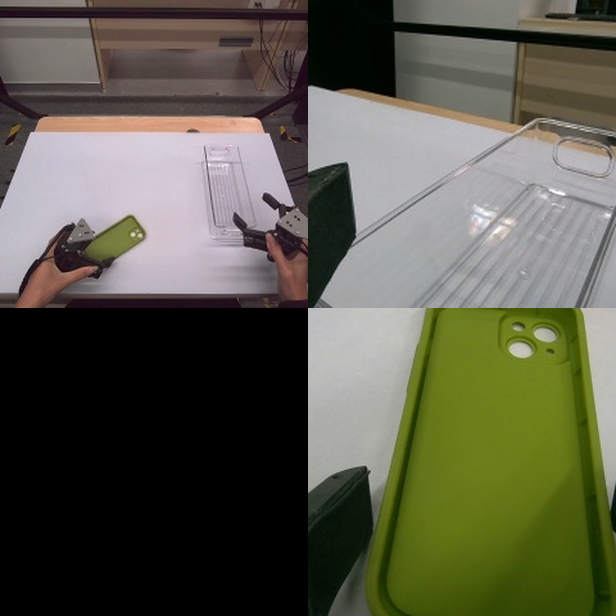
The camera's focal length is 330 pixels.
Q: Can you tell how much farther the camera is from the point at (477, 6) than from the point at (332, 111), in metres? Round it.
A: 0.9
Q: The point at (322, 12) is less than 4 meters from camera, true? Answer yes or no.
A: yes
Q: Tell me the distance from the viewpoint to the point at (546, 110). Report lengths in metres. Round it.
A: 1.5
